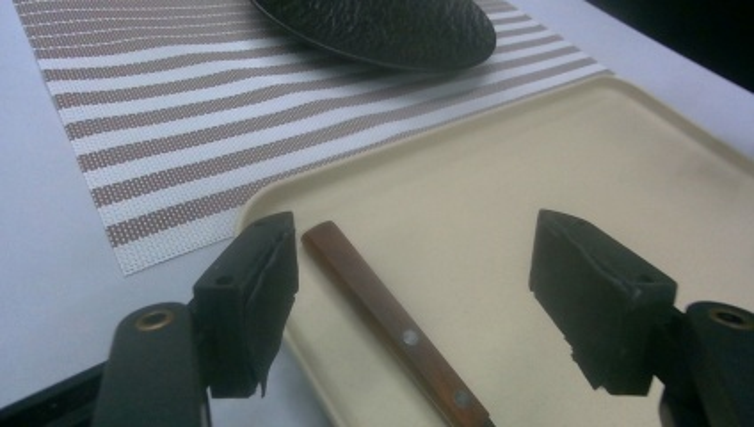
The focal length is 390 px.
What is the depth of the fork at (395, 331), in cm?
15.8
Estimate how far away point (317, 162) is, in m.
0.21
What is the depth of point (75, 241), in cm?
14.9
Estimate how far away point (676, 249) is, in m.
0.23
